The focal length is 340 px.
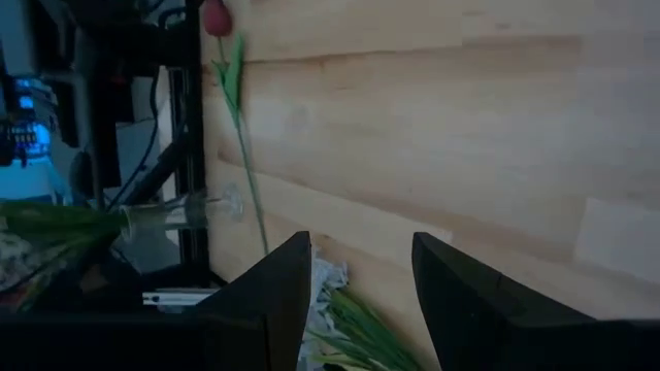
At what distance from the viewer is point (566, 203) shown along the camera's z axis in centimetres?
21.0

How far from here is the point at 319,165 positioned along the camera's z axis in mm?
358

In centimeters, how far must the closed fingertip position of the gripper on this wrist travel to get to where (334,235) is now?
25.0

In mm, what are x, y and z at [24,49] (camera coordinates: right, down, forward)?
(-651, -291, 705)

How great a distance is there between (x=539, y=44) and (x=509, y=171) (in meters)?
0.082

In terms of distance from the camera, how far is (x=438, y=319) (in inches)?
3.40

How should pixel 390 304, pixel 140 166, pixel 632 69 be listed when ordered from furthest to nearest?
pixel 140 166 > pixel 390 304 > pixel 632 69

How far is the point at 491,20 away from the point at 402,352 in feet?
0.911

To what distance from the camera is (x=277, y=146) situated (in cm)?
40.1

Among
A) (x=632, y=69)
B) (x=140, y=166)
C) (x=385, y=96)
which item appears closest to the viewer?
(x=632, y=69)

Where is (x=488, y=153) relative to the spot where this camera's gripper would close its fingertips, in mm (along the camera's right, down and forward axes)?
(100, -43, 129)

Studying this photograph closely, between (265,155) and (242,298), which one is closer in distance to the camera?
(242,298)

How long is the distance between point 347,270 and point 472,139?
0.183 meters

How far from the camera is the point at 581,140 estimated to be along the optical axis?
0.657 ft

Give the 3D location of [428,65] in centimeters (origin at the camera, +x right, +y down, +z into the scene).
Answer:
(7.4, -9.4, 25.9)

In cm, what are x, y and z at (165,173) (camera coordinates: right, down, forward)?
(-24.7, -2.1, 49.5)

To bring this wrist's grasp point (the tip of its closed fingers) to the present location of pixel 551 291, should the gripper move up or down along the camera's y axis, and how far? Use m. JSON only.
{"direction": "down", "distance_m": 0.051}

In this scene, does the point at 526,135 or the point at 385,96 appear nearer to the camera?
the point at 526,135

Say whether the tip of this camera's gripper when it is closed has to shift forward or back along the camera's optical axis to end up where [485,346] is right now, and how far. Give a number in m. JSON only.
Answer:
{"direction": "back", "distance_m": 0.043}

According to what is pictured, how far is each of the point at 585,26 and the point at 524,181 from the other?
96mm

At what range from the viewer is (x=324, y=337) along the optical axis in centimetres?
33.8

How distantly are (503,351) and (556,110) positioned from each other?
0.197m

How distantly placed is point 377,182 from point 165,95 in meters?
0.469

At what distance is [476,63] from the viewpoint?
0.768 feet

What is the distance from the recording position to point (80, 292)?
1.482ft

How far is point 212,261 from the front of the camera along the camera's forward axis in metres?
0.568

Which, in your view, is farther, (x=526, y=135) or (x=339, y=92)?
(x=339, y=92)
